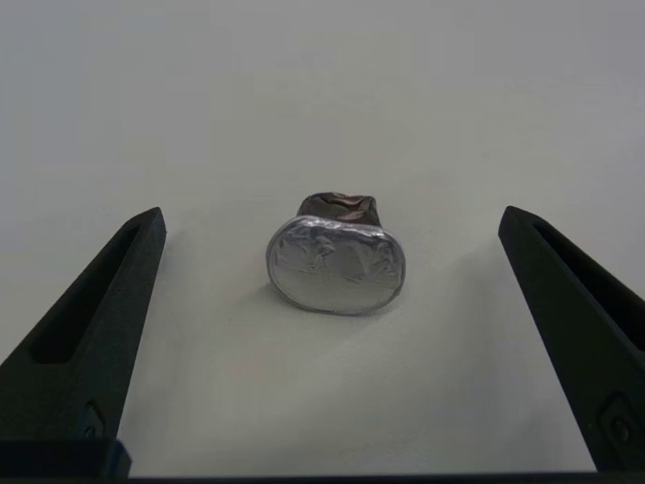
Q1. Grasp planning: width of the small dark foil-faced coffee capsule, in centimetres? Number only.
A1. 3.5

